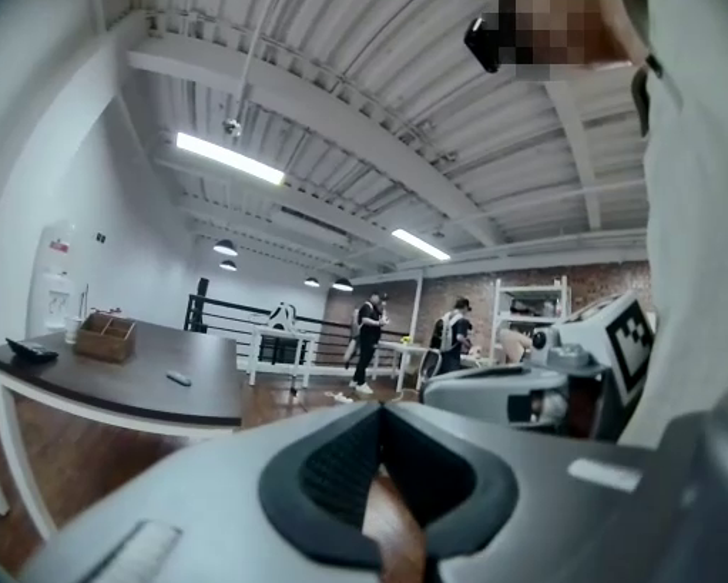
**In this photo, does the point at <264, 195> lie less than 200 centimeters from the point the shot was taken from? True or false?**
False

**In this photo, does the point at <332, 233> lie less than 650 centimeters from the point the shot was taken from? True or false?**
True

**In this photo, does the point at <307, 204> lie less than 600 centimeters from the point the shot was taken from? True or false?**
True

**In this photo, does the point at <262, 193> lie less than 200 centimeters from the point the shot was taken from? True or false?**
False

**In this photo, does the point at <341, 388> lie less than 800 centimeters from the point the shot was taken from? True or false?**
True

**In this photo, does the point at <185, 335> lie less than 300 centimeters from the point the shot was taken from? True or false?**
True

